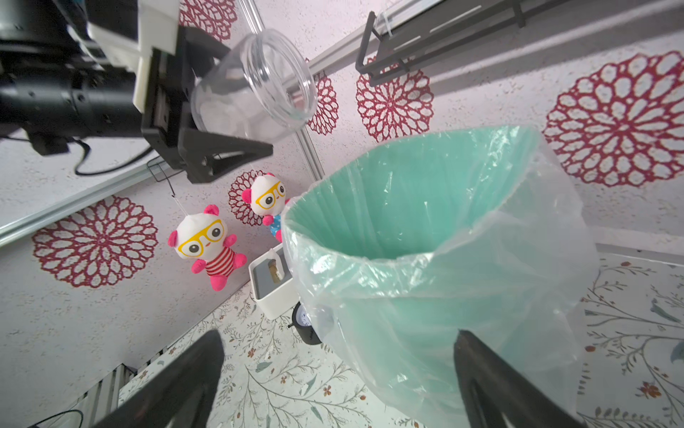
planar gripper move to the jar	7.4 centimetres left, then 7.5 centimetres up.
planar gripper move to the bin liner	8.2 centimetres right, then 1.2 centimetres up.
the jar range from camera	19.9 centimetres.
